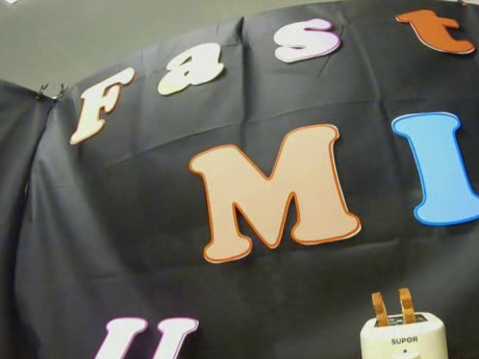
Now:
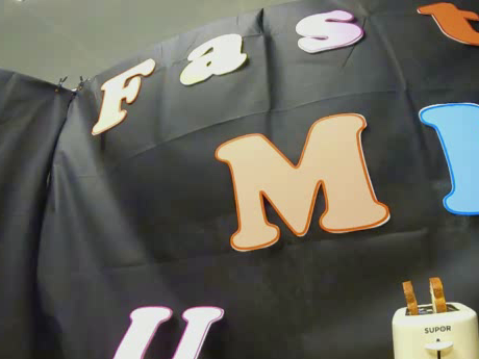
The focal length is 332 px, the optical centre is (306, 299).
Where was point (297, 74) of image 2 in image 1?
[273, 84]
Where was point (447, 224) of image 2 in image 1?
[418, 234]
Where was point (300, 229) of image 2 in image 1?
[272, 241]
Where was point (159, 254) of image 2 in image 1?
[135, 265]
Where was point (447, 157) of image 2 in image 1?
[418, 167]
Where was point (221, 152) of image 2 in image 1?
[195, 163]
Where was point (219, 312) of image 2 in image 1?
[193, 323]
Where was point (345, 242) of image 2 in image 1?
[317, 254]
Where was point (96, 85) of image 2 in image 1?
[76, 93]
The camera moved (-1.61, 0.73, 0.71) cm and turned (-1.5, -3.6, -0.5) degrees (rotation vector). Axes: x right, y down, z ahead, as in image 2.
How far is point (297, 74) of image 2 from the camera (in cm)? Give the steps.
Match in image 1: (273, 84)
Lens distortion: too large to triangulate
Depth: about 74.7 cm
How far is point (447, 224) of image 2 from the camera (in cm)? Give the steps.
Match in image 1: (418, 234)
Lens distortion: too large to triangulate
Depth: about 66.4 cm
